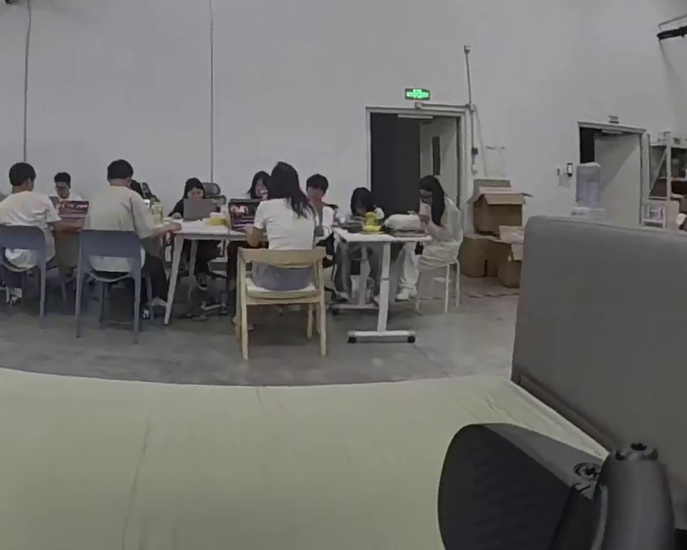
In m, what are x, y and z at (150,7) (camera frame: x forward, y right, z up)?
(5.075, -2.340, 3.491)

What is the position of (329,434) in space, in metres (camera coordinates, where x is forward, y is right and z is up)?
(1.153, -0.016, -0.393)

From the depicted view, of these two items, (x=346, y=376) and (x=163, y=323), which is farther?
(x=163, y=323)

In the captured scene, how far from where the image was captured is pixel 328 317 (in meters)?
4.089

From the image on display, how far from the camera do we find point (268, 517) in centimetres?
80.9

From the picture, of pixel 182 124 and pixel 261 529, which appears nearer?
pixel 261 529

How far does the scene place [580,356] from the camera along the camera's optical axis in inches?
47.65

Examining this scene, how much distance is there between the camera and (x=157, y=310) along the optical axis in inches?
143.51

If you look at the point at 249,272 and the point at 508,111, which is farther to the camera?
the point at 508,111

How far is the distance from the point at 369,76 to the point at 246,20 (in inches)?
71.04

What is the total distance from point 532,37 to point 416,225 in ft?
16.916

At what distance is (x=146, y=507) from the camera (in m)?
0.773

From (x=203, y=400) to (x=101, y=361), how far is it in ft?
5.696

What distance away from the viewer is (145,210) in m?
3.039

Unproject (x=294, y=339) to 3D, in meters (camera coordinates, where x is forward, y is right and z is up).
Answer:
(3.446, -0.339, -0.472)

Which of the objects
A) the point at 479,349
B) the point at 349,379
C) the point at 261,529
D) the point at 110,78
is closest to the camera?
the point at 261,529

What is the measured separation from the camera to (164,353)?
2.906 metres

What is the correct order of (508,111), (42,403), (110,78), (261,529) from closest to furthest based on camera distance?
1. (261,529)
2. (42,403)
3. (110,78)
4. (508,111)

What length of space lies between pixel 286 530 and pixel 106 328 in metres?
2.970

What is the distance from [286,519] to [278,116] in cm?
560.1

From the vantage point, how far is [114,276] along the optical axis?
2.996 m

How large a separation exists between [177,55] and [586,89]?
21.254 ft

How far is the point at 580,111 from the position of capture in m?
7.050
